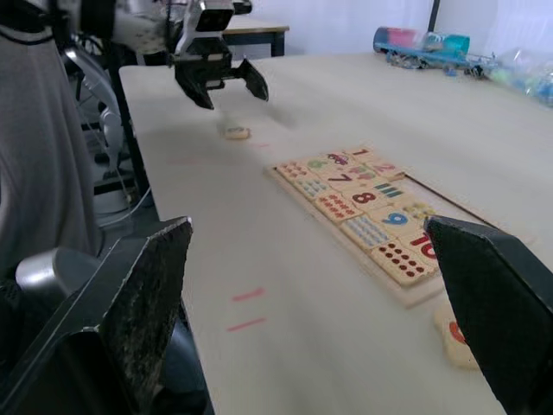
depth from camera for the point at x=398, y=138 about 42.4 cm
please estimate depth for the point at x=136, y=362 about 6.4 cm
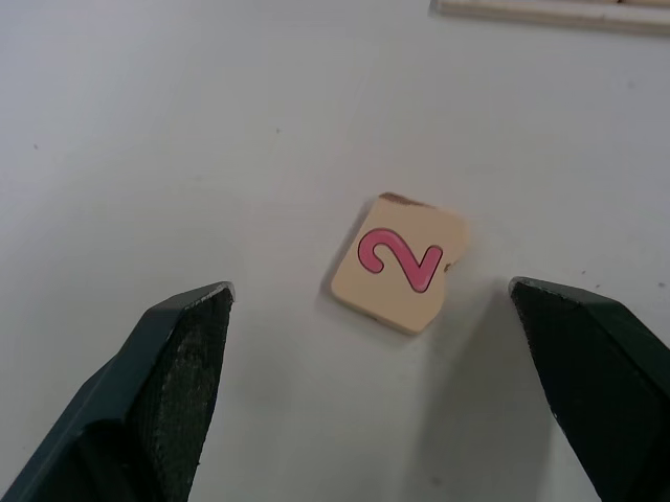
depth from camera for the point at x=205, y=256 about 11.6 cm
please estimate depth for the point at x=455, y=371 about 9.7 cm
